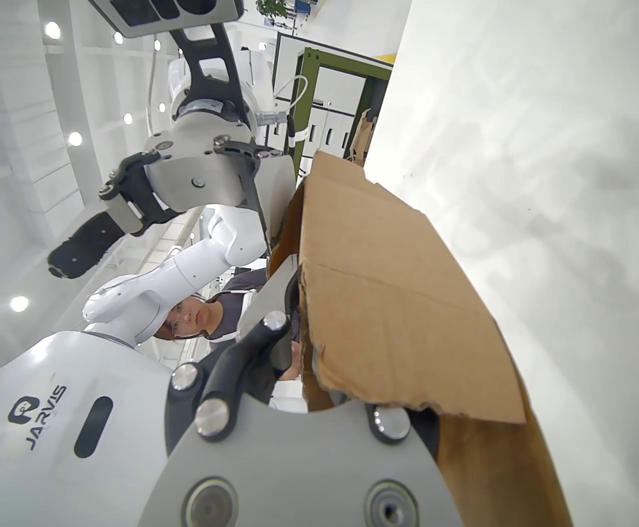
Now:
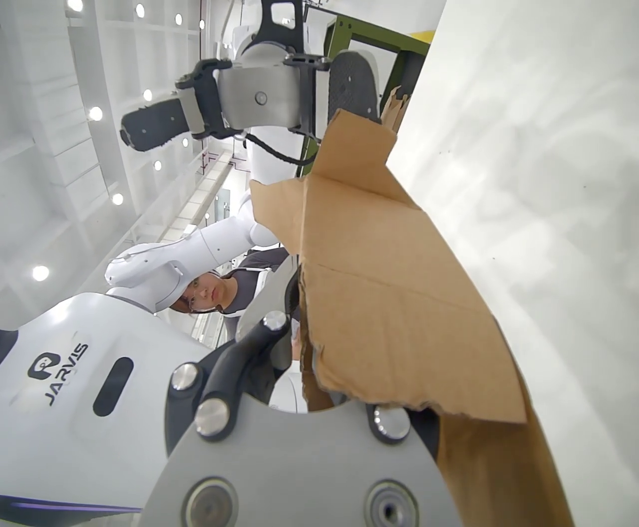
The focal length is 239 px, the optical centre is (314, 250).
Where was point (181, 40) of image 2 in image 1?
[160, 65]
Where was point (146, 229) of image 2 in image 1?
[129, 253]
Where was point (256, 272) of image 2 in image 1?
[241, 294]
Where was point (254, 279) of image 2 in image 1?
[240, 301]
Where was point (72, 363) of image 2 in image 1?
[51, 406]
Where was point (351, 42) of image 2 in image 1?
[320, 69]
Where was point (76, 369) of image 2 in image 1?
[55, 411]
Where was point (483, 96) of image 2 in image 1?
[440, 123]
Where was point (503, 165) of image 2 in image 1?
[461, 188]
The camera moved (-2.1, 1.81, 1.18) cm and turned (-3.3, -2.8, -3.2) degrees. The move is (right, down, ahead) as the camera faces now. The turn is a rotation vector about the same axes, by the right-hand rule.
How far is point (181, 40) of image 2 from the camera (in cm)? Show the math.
Match in image 1: (160, 65)
Lens distortion: too large to triangulate
Depth ≈ 523.1 cm
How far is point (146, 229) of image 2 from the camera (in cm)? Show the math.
Match in image 1: (129, 253)
Lens distortion: too large to triangulate
Depth ≈ 530.9 cm
